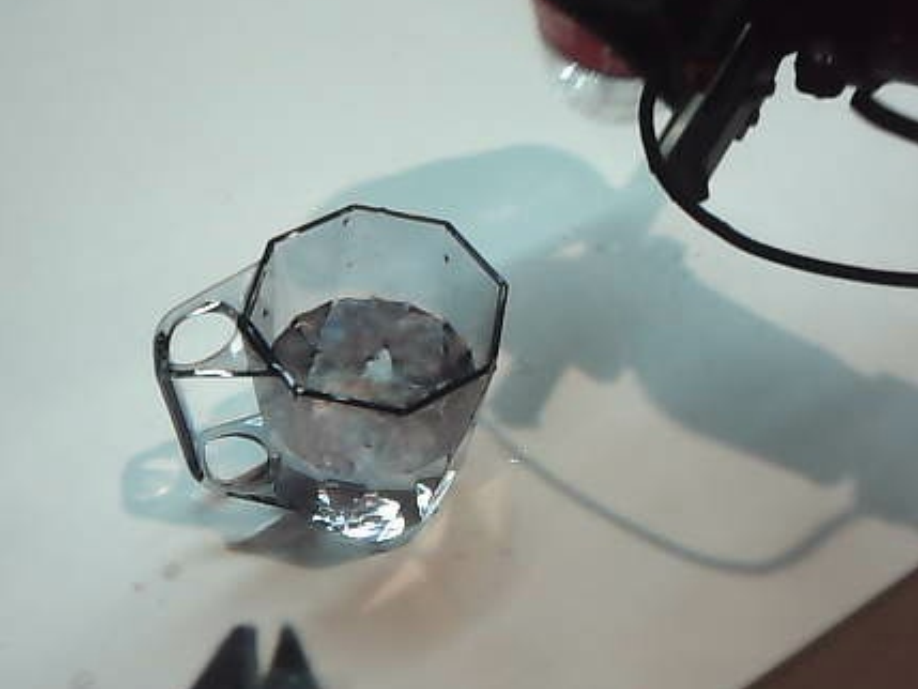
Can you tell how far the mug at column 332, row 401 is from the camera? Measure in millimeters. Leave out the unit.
277
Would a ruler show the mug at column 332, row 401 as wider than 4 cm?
yes
